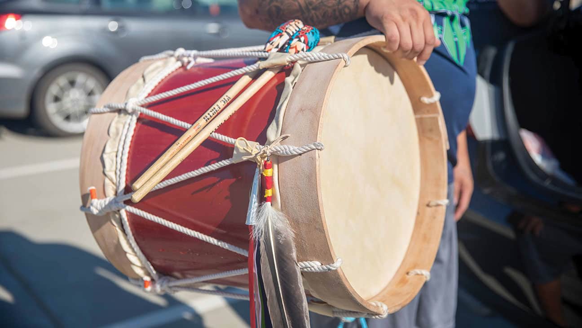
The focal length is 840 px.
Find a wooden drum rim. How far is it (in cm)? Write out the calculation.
Position in the image: (310, 182)
Edges: (355, 38), (367, 311)
Size in pixels = √((367 - 355)² + (311 - 38)²) = 273 px
Physical size ≈ 36.9 cm
Depth = focal length · physical size / size in pixels = 840 · 36.9 / 273 = 113.5 cm
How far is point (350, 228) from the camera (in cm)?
121.2
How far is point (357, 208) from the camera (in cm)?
123.3
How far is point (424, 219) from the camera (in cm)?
142.2
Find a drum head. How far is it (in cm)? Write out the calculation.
Position in the image: (370, 170)
Edges: (367, 48), (370, 296)
Size in pixels = √((370 - 367)² + (296 - 48)²) = 248 px
Physical size ≈ 37.3 cm
Depth = focal length · physical size / size in pixels = 840 · 37.3 / 248 = 126.3 cm
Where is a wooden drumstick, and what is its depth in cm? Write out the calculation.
Position in the image: (203, 123)
Edges: (131, 184), (332, 37)
Size in pixels = √((332 - 131)² + (184 - 37)²) = 249 px
Physical size ≈ 34.4 cm
Depth = focal length · physical size / size in pixels = 840 · 34.4 / 249 = 116.0 cm
